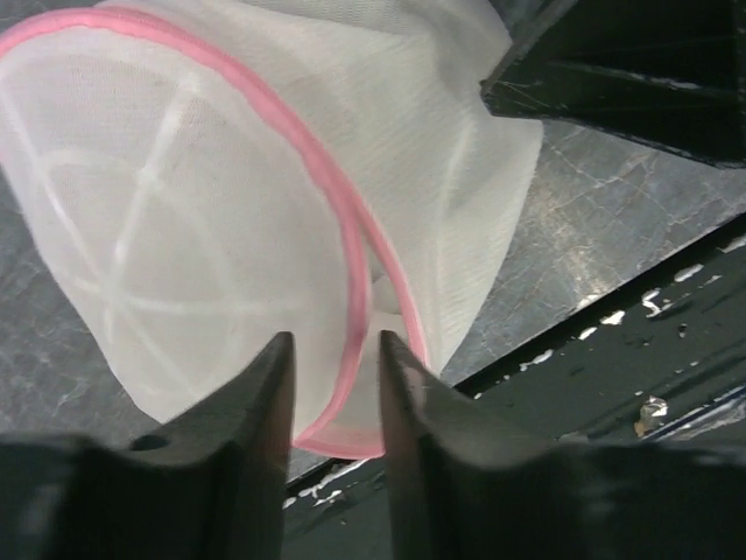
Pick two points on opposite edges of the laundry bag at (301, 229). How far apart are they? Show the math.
Physical size ≈ 18.7 cm
Opposite edges: (29, 229), (513, 229)
Size in the image = 513 - 29 = 484 px
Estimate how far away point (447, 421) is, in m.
0.083
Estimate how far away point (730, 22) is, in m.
0.104
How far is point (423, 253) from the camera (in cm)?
19.3
